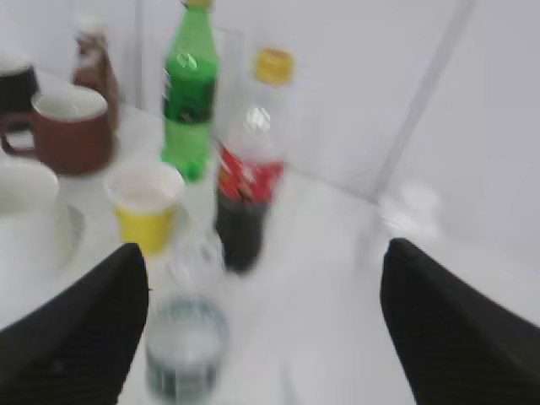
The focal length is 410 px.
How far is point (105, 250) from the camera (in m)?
0.421
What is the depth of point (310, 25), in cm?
46.5
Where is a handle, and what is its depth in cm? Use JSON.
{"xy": [12, 118], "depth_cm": 51.6}
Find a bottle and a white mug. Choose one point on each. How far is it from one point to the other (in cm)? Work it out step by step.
Bottle: at (191, 63), depth ≈ 43.9 cm
White mug: at (36, 229), depth ≈ 35.1 cm
Offset in the image plane ≈ 20.1 cm
Depth offset = 43.9 − 35.1 = 8.8 cm
Total distance = √(offset in the image plane² + depth offset²) = √(20.1² + 8.8²) = 21.9 cm
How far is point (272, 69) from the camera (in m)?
0.342
